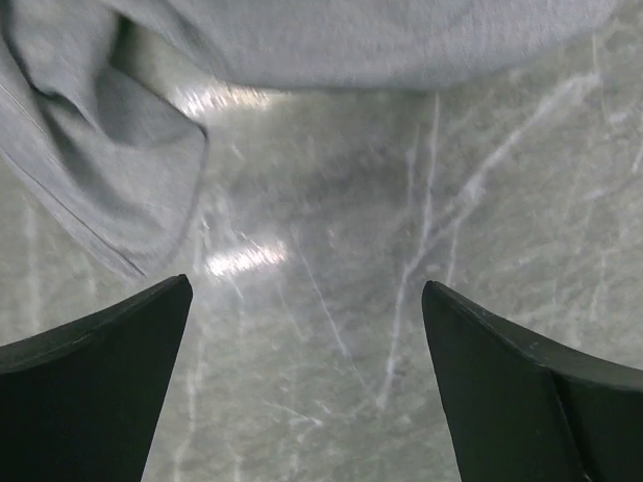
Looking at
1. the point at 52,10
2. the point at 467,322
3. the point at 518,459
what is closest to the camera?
the point at 518,459

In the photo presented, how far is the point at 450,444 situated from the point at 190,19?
0.330 meters

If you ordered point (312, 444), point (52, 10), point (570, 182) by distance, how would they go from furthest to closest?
1. point (312, 444)
2. point (570, 182)
3. point (52, 10)

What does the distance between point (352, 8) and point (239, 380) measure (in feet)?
0.788

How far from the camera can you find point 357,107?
229 mm

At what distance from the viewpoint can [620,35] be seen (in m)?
0.224

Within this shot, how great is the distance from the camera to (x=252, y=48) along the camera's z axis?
0.713ft

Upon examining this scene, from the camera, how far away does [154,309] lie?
4.70 inches

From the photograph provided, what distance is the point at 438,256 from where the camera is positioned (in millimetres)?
258

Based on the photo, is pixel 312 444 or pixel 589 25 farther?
pixel 312 444

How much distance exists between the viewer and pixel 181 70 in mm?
219

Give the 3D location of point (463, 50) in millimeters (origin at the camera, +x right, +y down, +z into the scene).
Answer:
(78, -105, 222)

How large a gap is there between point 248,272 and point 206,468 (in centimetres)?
16.3

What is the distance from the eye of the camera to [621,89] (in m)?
0.232

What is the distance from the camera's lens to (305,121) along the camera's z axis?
0.230 m

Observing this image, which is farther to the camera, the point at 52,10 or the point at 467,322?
the point at 52,10

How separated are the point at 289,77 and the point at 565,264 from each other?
0.210 meters

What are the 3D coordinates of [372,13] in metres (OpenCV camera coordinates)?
(0.027, -0.121, 0.215)

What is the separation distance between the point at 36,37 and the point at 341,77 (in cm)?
16.1

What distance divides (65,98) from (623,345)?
39.0 cm

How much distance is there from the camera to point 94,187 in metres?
0.236

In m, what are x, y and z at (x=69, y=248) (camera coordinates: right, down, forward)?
(-0.154, 0.004, 0.246)

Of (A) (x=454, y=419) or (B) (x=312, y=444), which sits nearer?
(A) (x=454, y=419)
